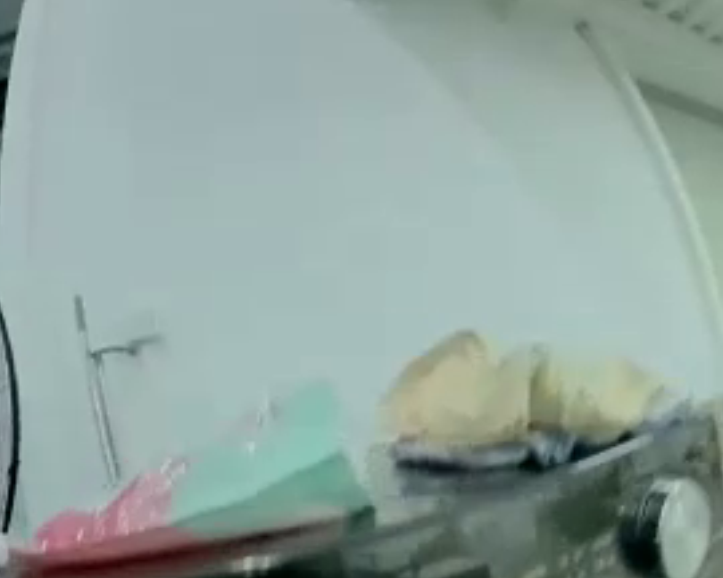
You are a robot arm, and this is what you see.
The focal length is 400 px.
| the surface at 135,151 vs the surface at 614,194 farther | surface at 614,194 |
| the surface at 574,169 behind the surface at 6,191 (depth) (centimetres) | 48.4 |
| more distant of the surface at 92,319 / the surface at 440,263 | surface at 440,263 |
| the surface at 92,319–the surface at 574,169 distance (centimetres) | 155.1 |
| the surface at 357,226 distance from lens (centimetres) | 110.5 |
